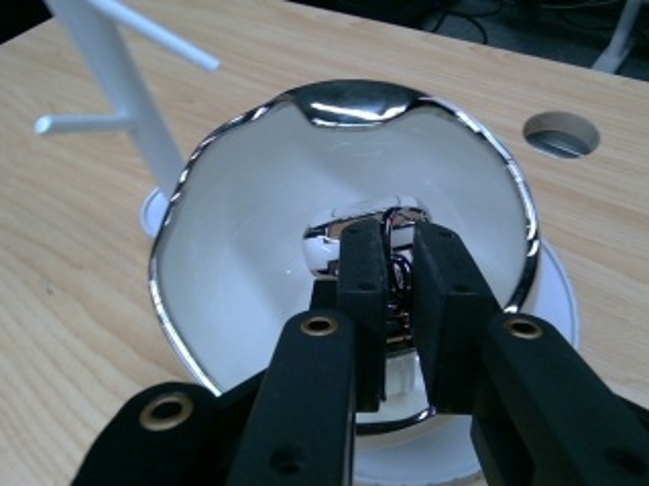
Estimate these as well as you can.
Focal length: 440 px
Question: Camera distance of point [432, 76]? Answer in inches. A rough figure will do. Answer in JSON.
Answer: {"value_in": 14}

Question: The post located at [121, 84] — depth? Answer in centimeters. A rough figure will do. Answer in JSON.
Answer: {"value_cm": 21}

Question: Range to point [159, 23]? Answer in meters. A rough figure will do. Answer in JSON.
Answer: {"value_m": 0.48}

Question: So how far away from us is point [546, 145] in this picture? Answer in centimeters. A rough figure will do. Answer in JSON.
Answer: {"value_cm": 30}

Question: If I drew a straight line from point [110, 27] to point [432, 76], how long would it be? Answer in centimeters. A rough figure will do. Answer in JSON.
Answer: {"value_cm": 24}

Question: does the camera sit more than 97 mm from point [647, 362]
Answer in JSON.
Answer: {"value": true}

